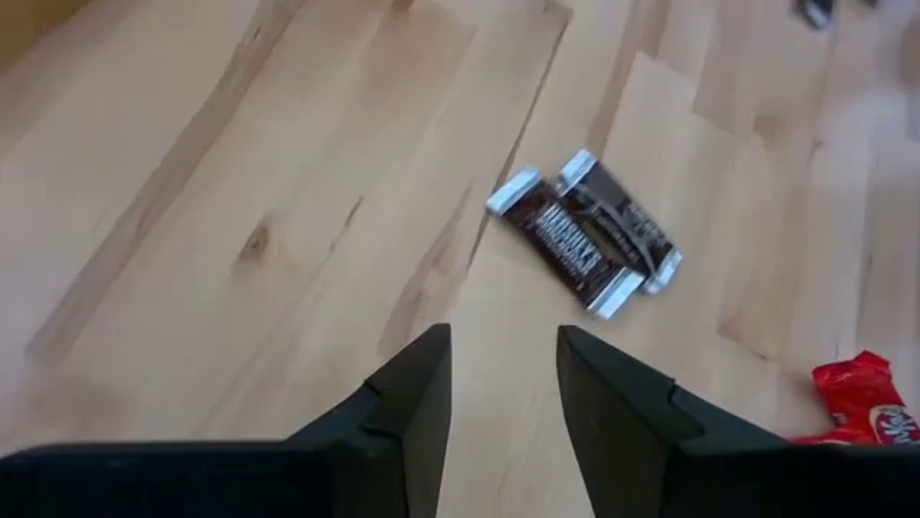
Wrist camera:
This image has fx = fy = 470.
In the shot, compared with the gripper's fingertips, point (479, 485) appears lower.
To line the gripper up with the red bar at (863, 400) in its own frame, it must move 8.6 centimetres down.
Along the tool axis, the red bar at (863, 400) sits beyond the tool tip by 9.5 centimetres.
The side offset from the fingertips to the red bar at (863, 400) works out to 18.7 centimetres right.
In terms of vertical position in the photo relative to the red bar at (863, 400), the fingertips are further up.
